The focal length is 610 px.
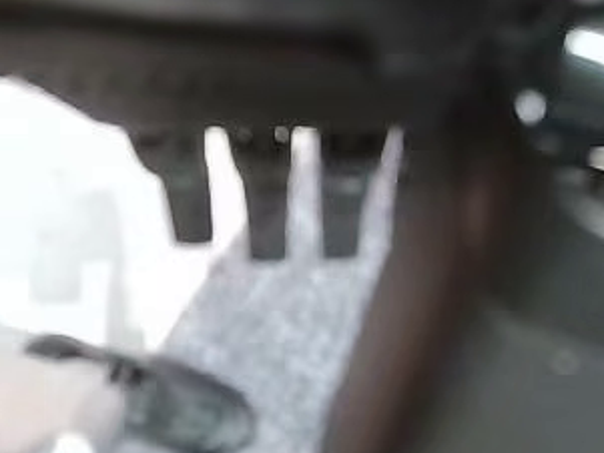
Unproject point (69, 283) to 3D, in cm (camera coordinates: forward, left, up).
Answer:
(48.6, 18.7, -4.7)

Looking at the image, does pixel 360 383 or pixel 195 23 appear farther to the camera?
pixel 360 383

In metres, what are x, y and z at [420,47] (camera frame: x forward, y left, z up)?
(0.052, -0.010, 0.015)

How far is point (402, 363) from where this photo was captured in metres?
0.06

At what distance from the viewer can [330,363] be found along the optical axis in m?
0.52

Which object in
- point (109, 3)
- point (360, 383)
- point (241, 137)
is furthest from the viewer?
point (241, 137)

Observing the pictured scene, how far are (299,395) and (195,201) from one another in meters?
0.38

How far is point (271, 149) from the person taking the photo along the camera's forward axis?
5.79 inches

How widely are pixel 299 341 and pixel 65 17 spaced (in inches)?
18.78

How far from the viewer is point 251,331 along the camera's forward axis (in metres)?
0.51

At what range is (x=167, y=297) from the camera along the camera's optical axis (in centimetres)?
49.6

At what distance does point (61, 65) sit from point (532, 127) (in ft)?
0.14

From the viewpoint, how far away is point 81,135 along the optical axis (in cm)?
51.3

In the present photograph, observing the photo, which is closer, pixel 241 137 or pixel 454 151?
pixel 454 151

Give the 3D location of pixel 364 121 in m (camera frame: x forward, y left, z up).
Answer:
(0.065, -0.007, 0.011)

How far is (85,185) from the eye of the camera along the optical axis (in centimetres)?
50.5

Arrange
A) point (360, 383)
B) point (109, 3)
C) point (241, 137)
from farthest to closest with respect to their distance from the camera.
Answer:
point (241, 137), point (360, 383), point (109, 3)

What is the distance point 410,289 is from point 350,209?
0.13 meters

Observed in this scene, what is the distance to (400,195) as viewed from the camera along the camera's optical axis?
0.08 metres

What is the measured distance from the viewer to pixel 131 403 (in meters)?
0.43
